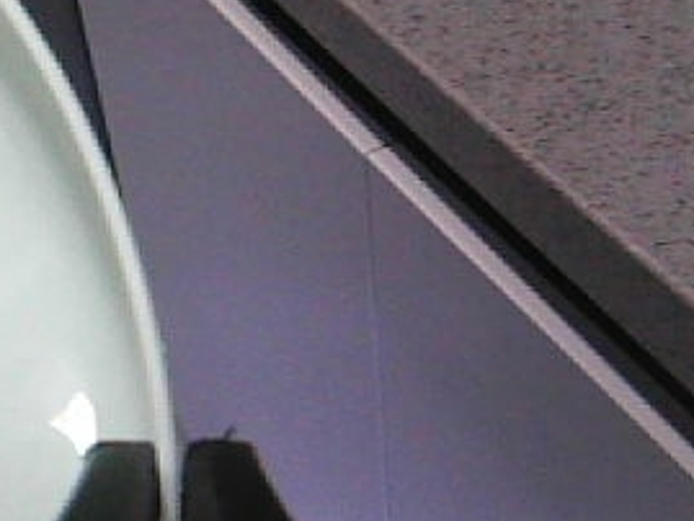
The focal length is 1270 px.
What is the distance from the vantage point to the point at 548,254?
0.496 m

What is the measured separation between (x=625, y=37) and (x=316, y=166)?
0.601ft

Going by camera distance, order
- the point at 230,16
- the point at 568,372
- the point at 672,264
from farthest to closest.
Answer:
the point at 230,16, the point at 568,372, the point at 672,264

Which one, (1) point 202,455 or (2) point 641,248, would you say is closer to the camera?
(1) point 202,455

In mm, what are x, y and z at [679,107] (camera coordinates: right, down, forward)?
(123, -58, 499)

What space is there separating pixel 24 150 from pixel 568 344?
0.373m

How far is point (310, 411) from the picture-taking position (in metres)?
0.844

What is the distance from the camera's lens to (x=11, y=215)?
0.155m

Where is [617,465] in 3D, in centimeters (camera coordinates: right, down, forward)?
(9.9, 7.6, 49.6)

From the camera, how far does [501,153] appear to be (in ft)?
1.635

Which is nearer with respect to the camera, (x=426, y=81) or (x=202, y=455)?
(x=202, y=455)

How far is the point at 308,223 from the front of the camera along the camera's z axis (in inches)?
27.85

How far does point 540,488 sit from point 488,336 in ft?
0.229

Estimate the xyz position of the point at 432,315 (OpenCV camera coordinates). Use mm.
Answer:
(38, 26, 602)

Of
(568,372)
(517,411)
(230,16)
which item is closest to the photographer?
(568,372)

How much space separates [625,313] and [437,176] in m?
0.142

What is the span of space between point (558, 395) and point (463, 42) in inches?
5.89

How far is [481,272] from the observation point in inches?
21.27

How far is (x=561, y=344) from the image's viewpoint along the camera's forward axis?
504mm

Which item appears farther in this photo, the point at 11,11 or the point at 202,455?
the point at 11,11

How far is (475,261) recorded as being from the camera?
21.35 inches

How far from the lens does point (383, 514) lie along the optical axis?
2.603 ft

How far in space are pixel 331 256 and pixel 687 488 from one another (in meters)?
0.276
